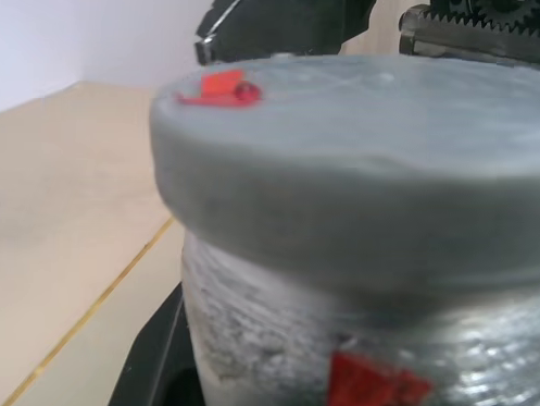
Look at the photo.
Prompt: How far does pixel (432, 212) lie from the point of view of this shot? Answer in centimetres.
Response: 6.4 centimetres

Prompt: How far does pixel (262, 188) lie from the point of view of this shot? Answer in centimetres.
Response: 6.7 centimetres

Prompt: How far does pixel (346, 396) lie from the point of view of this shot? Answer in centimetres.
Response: 6.0 centimetres

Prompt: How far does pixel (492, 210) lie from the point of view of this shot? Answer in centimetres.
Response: 6.5 centimetres

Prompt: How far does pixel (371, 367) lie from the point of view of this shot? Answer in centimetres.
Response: 6.0 centimetres

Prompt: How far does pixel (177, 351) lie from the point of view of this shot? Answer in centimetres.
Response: 6.7 centimetres

